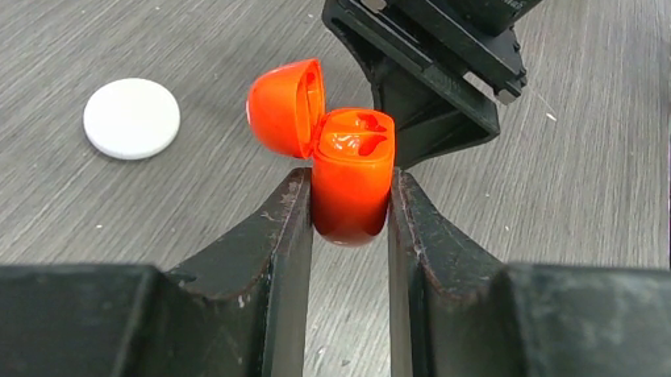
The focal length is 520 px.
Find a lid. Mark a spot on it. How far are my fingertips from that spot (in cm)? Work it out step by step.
Where the fingertips would meet: pixel (345, 180), depth ~ 14.9 cm
Lid: pixel (287, 99), depth ~ 12.5 cm
Ahead = object depth - fingertip depth = 12.5 - 14.9 = -2.4 cm
Right of the fingertips ~ -1.4 cm
Down from the fingertips ~ -2.2 cm
Straight-line distance = sqrt(ahead**2 + right**2 + down**2) = sqrt((-2.4)**2 + (-1.4)**2 + (-2.2)**2) = 3.5 cm
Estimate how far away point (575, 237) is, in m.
0.319
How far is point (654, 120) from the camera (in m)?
0.407
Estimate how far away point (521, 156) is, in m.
0.350
